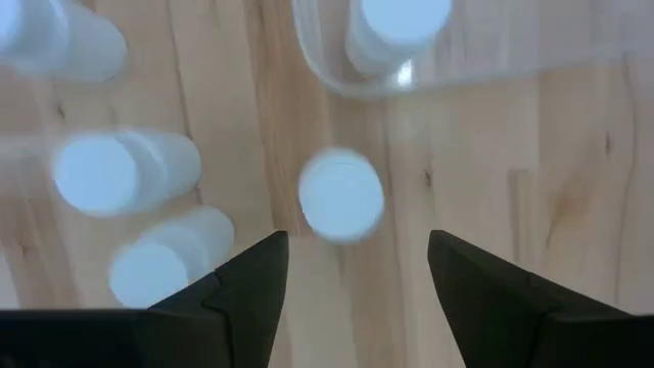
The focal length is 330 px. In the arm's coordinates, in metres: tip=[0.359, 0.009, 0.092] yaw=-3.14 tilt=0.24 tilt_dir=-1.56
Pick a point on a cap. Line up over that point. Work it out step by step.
Cap: pixel (341, 190)
Spot straight below the gripper: (351, 220)
Error right in the image: about -0.004 m
Error up in the image: about 0.013 m
Image right, in the arm's axes = (cos(yaw), sin(yaw)) = (cos(-3.14), sin(-3.14)) = (-1.000, -0.002)
Image up, in the arm's axes = (-sin(yaw), cos(yaw)) = (0.002, -1.000)
Move = error right * image right + error up * image up = -0.004 * (-1.000, -0.002) + 0.013 * (0.002, -1.000) = (0.004, -0.013) m
New position = tip + move = (0.359, 0.009) + (0.004, -0.013) = (0.363, -0.004) m
Distance to move = sqrt(0.004^2 + (-0.013)^2) = 0.014 m
Lined up already (within 0.02 m)? 0.014 < 0.02, so yes
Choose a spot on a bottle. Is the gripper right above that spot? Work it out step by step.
Bottle: pixel (124, 170)
Spot straight below the gripper: (351, 220)
Error right in the image: about -0.096 m
Error up in the image: about 0.021 m
Image right, in the arm's axes = (cos(yaw), sin(yaw)) = (cos(-3.14), sin(-3.14)) = (-1.000, -0.002)
Image up, in the arm's axes = (-sin(yaw), cos(yaw)) = (0.002, -1.000)
Move = error right * image right + error up * image up = -0.096 * (-1.000, -0.002) + 0.021 * (0.002, -1.000) = (0.096, -0.021) m
New position = tip + move = (0.359, 0.009) + (0.096, -0.021) = (0.455, -0.012) m
Distance to move = sqrt(0.096^2 + (-0.021)^2) = 0.098 m
Lined up (within 0.02 m)? 0.098 >= 0.02, so no
